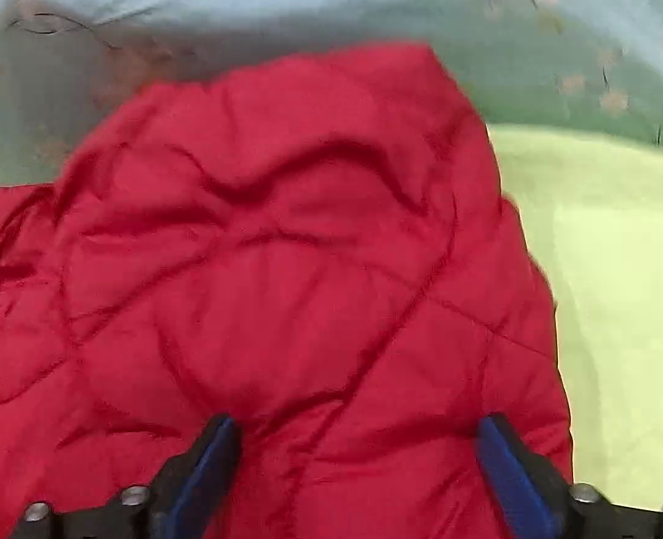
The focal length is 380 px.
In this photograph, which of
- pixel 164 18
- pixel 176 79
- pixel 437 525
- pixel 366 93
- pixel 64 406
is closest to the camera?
pixel 437 525

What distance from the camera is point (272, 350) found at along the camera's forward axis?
11.6 cm

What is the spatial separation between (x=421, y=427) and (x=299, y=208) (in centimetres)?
8.9

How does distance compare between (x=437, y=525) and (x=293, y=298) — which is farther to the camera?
(x=293, y=298)

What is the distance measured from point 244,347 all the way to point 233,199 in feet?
0.205

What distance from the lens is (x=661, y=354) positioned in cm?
14.3

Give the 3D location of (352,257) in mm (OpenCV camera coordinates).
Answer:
(8, -4, 136)

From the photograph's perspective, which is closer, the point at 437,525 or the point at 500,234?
the point at 437,525

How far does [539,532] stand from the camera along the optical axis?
2.21 inches

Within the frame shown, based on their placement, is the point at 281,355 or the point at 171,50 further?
the point at 171,50

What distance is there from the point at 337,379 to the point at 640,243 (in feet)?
0.735

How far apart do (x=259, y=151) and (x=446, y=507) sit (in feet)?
0.474

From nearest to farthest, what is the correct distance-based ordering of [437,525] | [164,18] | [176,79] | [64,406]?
[437,525] → [64,406] → [164,18] → [176,79]

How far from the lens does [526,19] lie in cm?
20.4

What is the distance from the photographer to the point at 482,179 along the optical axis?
161 mm

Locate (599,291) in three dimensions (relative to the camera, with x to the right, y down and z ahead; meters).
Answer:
(0.154, 0.008, 0.179)

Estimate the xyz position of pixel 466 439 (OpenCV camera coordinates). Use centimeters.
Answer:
(4.3, 5.3, 10.5)

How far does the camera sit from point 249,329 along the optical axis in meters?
0.120

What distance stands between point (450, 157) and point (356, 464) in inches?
5.45

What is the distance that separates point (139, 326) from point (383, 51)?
0.585 ft

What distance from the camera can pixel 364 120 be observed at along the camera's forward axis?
0.499ft

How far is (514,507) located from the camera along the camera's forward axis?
0.070 metres

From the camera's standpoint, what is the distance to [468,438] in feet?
0.346
